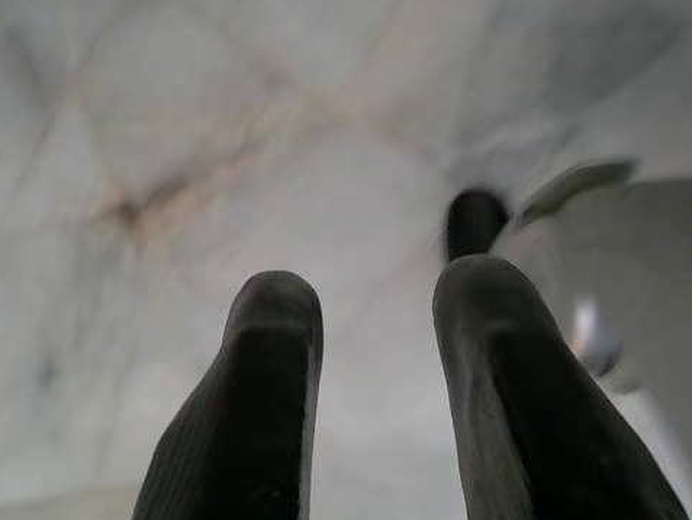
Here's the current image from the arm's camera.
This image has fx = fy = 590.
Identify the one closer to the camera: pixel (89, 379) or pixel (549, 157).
Pixel (549, 157) is closer.

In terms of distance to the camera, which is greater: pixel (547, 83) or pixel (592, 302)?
The more distant is pixel (547, 83).

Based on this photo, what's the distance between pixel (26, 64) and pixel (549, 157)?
It's about 55.5 centimetres.

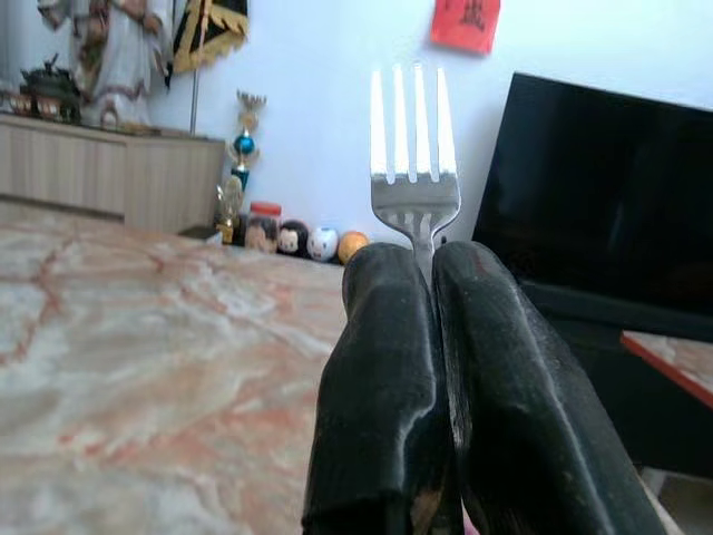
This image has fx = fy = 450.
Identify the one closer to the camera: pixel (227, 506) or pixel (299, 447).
Pixel (227, 506) is closer.

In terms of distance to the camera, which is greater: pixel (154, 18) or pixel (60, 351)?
The more distant is pixel (154, 18).

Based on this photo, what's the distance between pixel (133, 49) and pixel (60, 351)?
It's about 104.9 centimetres.

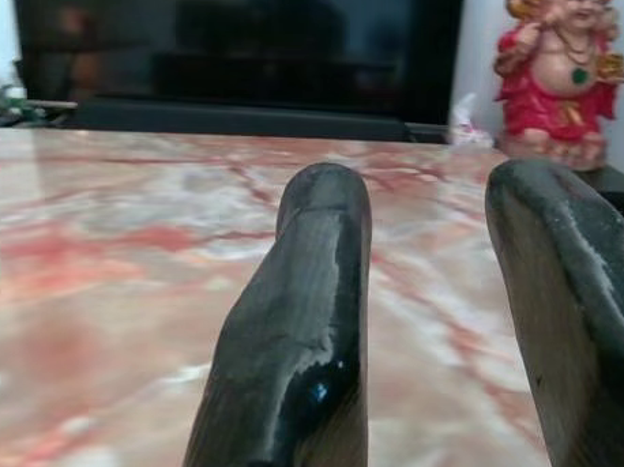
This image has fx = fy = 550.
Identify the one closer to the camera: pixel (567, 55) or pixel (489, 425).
Pixel (489, 425) is closer.

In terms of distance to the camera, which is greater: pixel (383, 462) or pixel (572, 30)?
The more distant is pixel (572, 30).

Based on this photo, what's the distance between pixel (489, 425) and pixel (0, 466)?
It's about 22.0 centimetres.

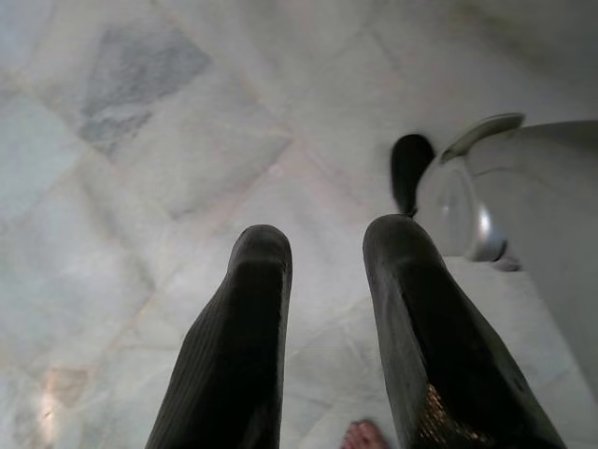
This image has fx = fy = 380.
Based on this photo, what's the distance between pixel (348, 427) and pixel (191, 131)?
It's about 57.6 centimetres.

